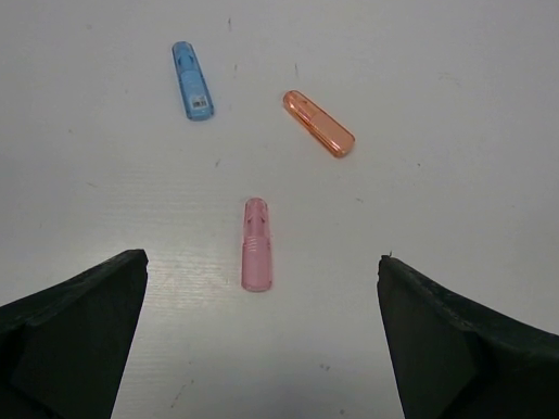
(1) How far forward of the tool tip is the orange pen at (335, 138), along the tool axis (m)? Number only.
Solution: 0.243
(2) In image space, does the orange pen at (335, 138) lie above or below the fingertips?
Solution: above
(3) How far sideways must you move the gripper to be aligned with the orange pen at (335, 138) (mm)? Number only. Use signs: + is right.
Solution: 62
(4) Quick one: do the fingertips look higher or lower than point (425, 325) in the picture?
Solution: higher
